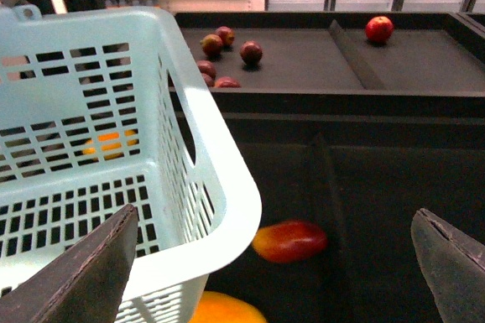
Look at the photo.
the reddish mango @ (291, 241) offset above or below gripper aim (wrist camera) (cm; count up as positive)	-31
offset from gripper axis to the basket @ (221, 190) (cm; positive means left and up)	[2, -4]
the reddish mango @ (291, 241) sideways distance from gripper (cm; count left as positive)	-6
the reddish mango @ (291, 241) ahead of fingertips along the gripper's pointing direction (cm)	28
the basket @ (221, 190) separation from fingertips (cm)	8
